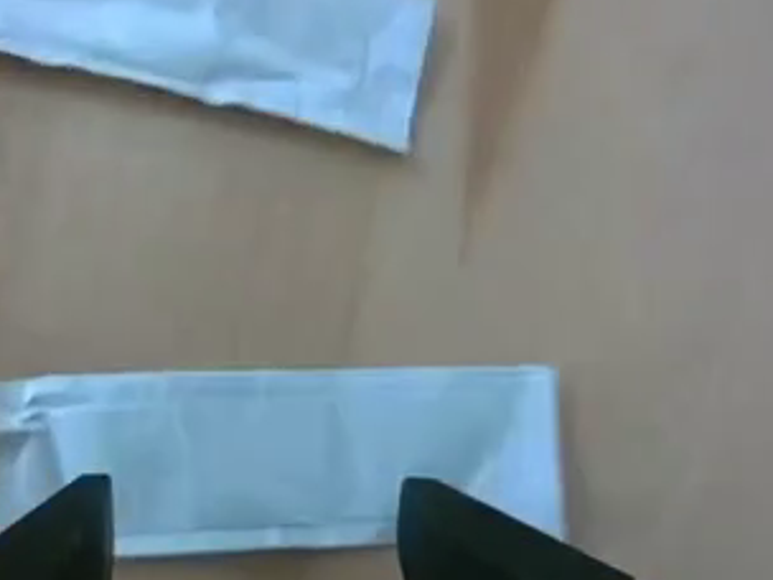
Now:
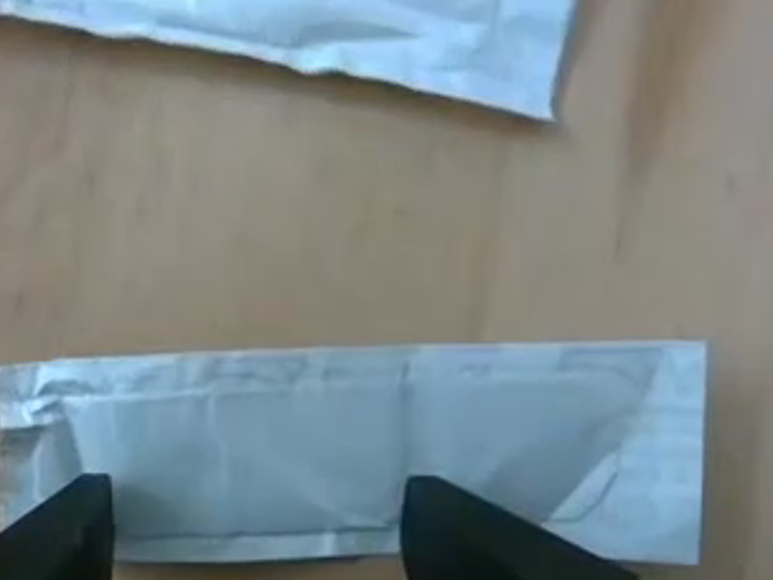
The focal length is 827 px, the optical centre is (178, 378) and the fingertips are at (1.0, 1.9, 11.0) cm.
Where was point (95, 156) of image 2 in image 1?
[29, 170]
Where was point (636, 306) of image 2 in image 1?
[479, 314]
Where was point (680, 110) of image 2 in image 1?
[504, 152]
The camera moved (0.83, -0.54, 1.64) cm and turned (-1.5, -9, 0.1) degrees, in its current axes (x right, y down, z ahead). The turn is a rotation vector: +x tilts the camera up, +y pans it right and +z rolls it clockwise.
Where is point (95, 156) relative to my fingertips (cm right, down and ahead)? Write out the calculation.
Same point in image 1: (29, 170)
Lens distortion: small
Corrected for the turn = (29, 170) rotated by (1.5, 9, -0.1) degrees = (160, 150)
Parallax in x = 160 − 95 = 65 px
Pixels from centre = 160 − 178 = -18 px
Depth = (focal length × move right − pixels from centre × move ahead) ÷ parallax = (827 × 0.83 − (-18) × 1.64) ÷ 65 = (686.41 − (-29.52)) ÷ 65 = 715.93 ÷ 65 = 11.0 cm
Right of the camera = (x − centre x) × depth ÷ focal length = (95 − 178) × 11.0 ÷ 827 = -1.1 cm
Down from the camera = (y − centre y) × depth ÷ focal length = (156 − 378) × 11.0 ÷ 827 = -3.0 cm
Offset = (right, down, depth) − fingertips = (-1.1, -3.0, 11.0) − (1.0, 1.9, 11.0) = (-2.1, -4.9, 0.0) cm
Would the fingertips close on that exact spot? no
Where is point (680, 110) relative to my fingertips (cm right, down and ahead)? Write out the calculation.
Same point in image 1: (504, 152)
Lens distortion: small
Corrected for the turn = (504, 152) rotated by (1.5, 9, -0.1) degrees = (668, 109)
Parallax in x = 668 − 680 = -12 px
Pixels from centre = 668 − 178 = 490 px
Depth = (focal length × move right − pixels from centre × move ahead) ÷ parallax = (827 × 0.83 − 490 × 1.64) ÷ (-12) = (686.41 − 803.6) ÷ (-12) = -117.19 ÷ (-12) = 9.8 cm
Right of the camera = (x − centre x) × depth ÷ focal length = (680 − 178) × 9.8 ÷ 827 = 5.9 cm
Down from the camera = (y − centre y) × depth ÷ focal length = (110 − 378) × 9.8 ÷ 827 = -3.2 cm
Offset = (right, down, depth) − fingertips = (5.9, -3.2, 9.8) − (1.0, 1.9, 11.0) = (4.9, -5.1, -1.2) cm
Would the fingertips close on that exact spot? no
